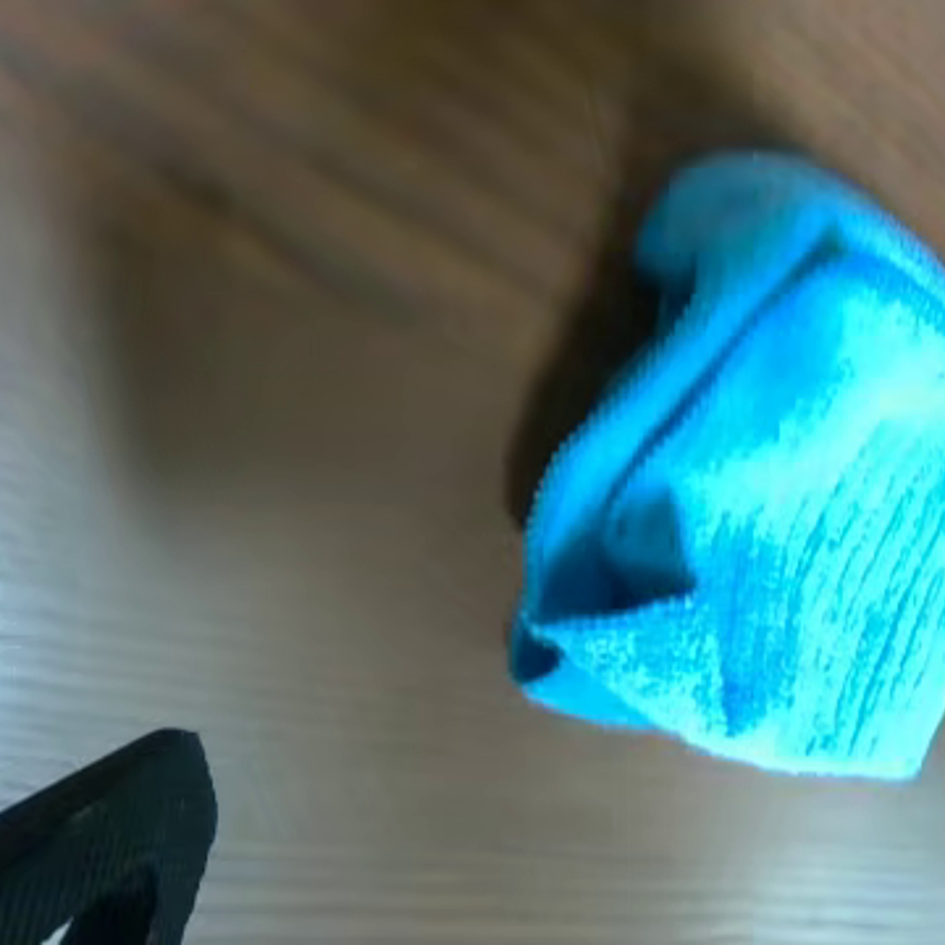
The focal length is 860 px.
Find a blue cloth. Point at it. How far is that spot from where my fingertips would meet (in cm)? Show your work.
Where the fingertips would meet: pixel (583, 776), depth ~ 9.5 cm
Blue cloth: pixel (791, 500), depth ~ 20.5 cm
Ahead = object depth - fingertip depth = 20.5 - 9.5 = 11.0 cm
Right of the fingertips ~ 4.9 cm
Down from the fingertips ~ -2.8 cm
Total distance = sqrt(ahead**2 + right**2 + down**2) = sqrt(11.0**2 + 4.9**2 + (-2.8)**2) = 12.4 cm
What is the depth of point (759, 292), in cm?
17.5
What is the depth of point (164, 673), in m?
0.172
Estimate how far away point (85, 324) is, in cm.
15.3
